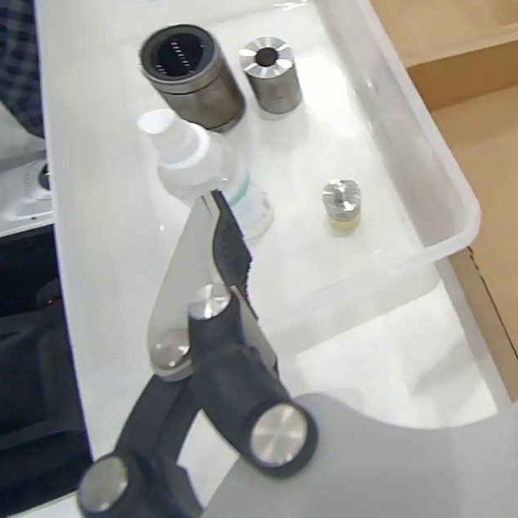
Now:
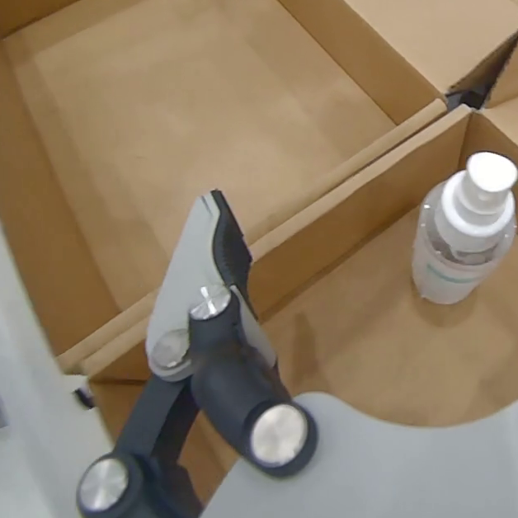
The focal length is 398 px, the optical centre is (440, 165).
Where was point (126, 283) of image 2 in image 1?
hidden
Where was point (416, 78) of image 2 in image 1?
out of view
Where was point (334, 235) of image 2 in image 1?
[510, 64]
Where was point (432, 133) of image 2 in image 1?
out of view
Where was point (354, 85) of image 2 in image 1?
out of view
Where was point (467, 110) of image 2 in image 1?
out of view
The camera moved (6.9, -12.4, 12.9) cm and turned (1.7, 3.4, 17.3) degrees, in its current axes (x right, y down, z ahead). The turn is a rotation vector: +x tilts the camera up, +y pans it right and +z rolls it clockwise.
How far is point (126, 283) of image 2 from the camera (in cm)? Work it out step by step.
Same point in image 1: hidden, so can't triangulate
Estimated depth: about 22.3 cm
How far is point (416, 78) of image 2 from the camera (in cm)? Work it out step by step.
Same point in image 1: out of view, so can't triangulate
Estimated depth: about 23.6 cm
